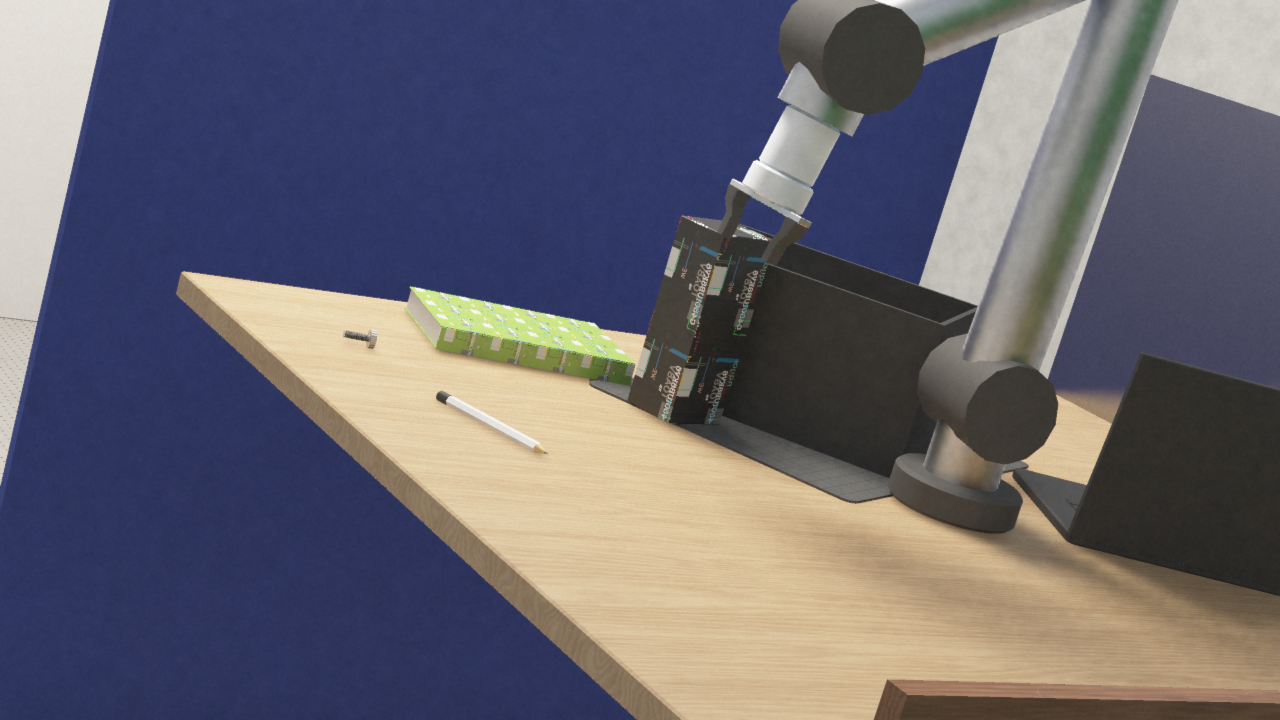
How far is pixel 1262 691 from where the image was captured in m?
1.436

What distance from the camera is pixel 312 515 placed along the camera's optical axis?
110.06 inches

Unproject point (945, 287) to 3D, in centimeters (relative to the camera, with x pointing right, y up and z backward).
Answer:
(93.0, 22.1, -647.0)

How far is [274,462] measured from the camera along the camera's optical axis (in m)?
2.739

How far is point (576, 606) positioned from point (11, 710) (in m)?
1.346

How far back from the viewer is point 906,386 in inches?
85.82

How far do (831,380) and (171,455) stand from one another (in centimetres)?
91.2

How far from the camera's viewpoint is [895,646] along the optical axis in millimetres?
1690

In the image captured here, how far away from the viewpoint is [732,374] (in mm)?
2198

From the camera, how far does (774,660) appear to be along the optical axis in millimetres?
1579

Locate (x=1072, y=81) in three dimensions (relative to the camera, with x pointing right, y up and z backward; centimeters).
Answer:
(41.4, 26.7, -203.5)

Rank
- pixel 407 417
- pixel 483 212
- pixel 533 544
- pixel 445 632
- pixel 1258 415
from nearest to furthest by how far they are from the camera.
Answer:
pixel 533 544 → pixel 407 417 → pixel 1258 415 → pixel 483 212 → pixel 445 632

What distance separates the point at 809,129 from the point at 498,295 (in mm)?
951

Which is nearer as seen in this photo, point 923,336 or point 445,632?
point 923,336

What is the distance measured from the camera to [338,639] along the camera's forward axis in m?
2.883

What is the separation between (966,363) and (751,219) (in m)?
0.945

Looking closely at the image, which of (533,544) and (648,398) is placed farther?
(648,398)

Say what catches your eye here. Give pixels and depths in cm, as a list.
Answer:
- bolt [363,337]: 211.5 cm
- box [699,322]: 213.5 cm
